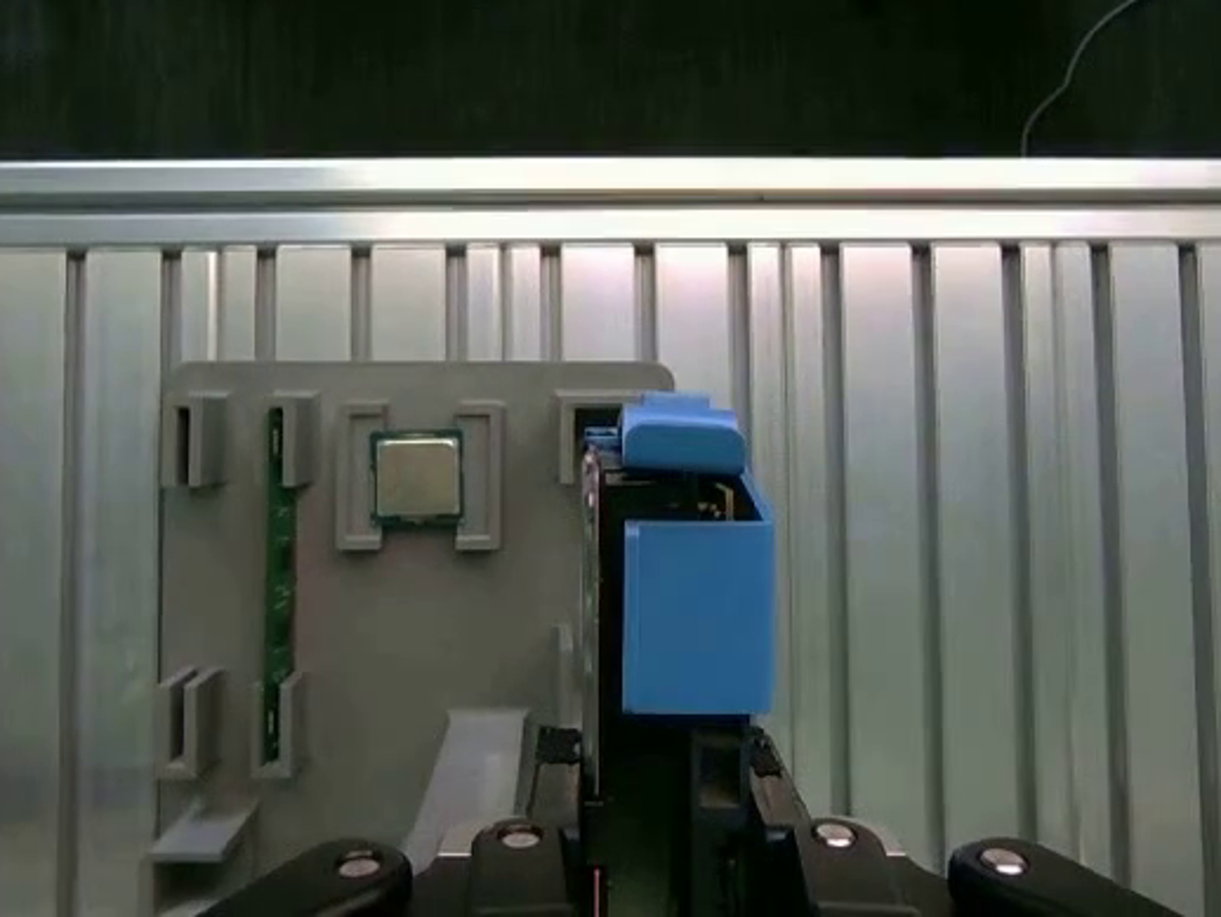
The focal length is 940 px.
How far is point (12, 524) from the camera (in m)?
0.378
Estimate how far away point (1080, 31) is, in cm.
124.8
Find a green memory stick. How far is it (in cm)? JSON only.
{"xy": [279, 566], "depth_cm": 35.9}
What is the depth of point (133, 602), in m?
0.378
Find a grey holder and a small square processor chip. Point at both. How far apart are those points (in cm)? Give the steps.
Grey holder: at (394, 731), depth: about 37.4 cm
Small square processor chip: at (418, 479), depth: about 36.6 cm
Difference in the image plane: about 10.4 cm
Depth difference = 37.4 - 36.6 = 0.8 cm
Total distance = sqrt(difference in the image plane^2 + depth difference^2) = sqrt(10.4^2 + 0.8^2) = 10.4 cm
